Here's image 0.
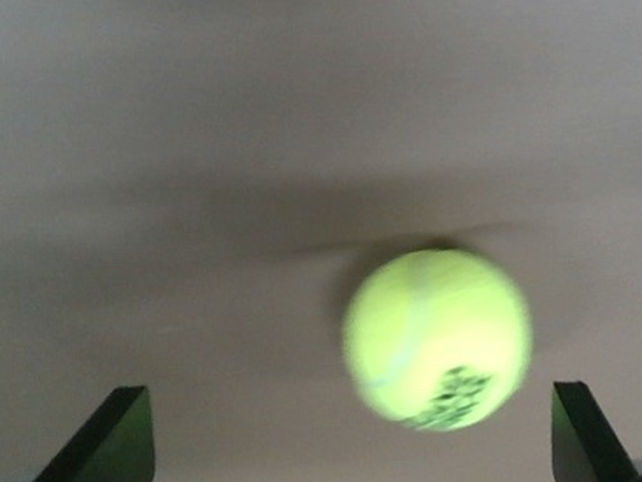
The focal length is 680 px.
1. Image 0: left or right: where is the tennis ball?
Right
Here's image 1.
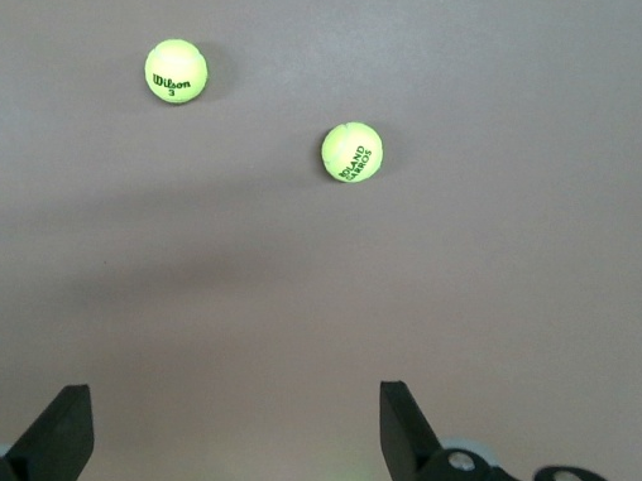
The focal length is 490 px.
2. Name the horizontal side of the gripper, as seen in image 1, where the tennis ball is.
Left
